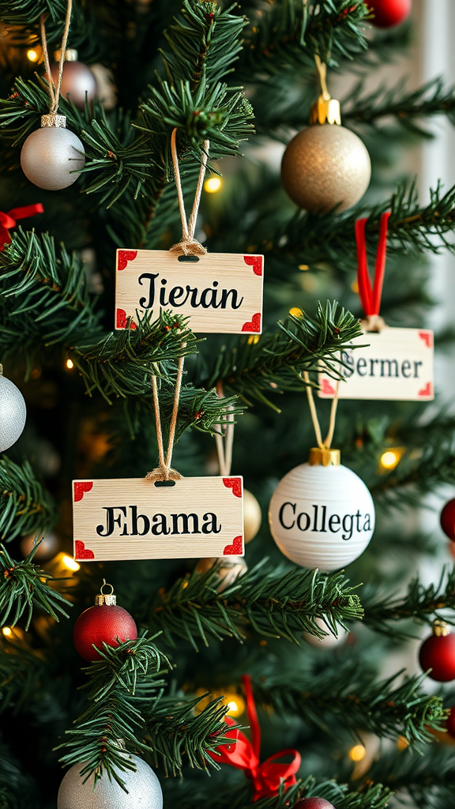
Q1. Find the distance between the wooden name tag ornament at pixel (191, 278) and the camera.
A1. 68 centimeters

Q2. What's the camera's distance to the white ribbed ornament ball at pixel (322, 513)?
A2. 72 centimeters

Q3. What is the distance between the camera and the red velvet bow on branch at pixel (251, 752)?
A3. 74 centimeters

Q4. Tell me how far into the scene the point at (63, 337) sits, measured from the camera.
A4. 70 centimeters

